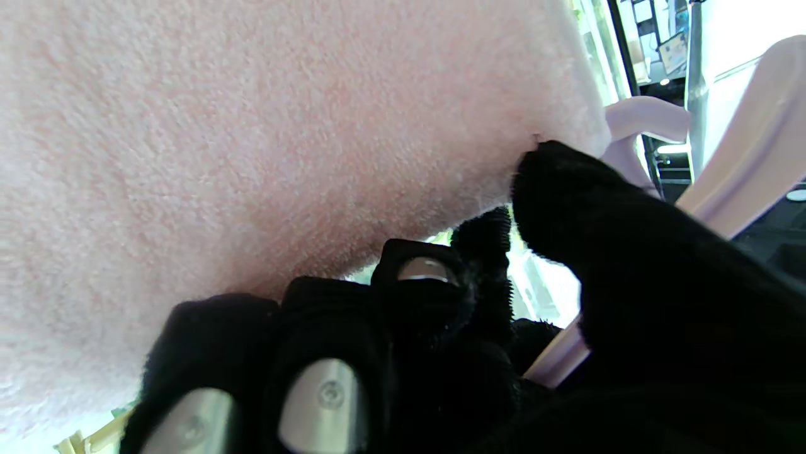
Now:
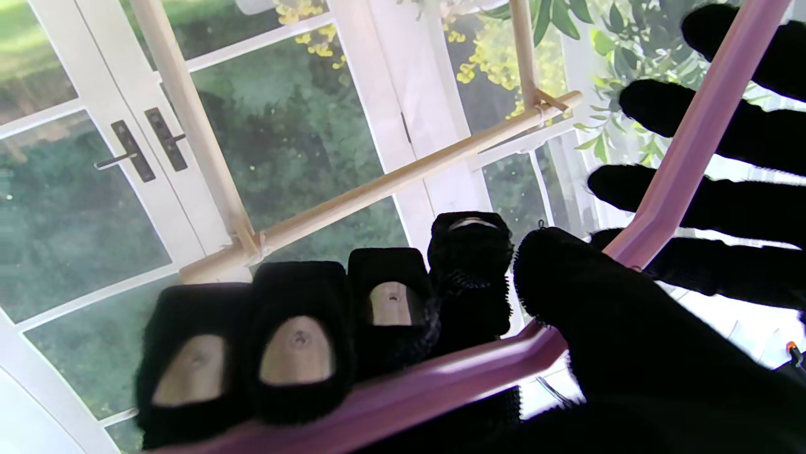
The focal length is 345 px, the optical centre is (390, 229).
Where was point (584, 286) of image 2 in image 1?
on the gripper
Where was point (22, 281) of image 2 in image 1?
out of view
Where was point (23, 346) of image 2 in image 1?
out of view
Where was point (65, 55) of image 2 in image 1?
out of view
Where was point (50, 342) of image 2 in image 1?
out of view
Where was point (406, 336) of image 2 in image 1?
on the gripper
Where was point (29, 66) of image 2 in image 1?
out of view
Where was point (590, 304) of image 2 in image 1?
on the gripper
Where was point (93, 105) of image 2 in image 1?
out of view
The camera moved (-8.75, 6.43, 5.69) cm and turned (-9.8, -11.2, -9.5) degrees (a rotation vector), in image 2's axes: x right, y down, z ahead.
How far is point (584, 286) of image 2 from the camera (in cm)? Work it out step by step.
Match in image 1: it moves with the camera, so can't triangulate
Estimated depth ≈ 7.1 cm
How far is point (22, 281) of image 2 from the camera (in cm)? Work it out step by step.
Match in image 1: out of view, so can't triangulate
Estimated depth ≈ 42.3 cm
